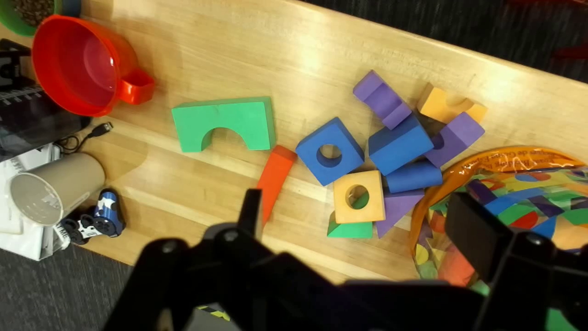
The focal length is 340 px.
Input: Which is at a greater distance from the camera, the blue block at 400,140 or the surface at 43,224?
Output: surface at 43,224
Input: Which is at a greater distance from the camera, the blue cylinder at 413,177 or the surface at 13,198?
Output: surface at 13,198
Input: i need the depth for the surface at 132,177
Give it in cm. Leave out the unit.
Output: 63.4
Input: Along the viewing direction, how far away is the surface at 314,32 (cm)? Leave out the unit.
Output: 47.0
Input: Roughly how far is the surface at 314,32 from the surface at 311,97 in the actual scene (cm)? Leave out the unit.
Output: 9.0
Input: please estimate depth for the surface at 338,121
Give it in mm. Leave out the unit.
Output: 502
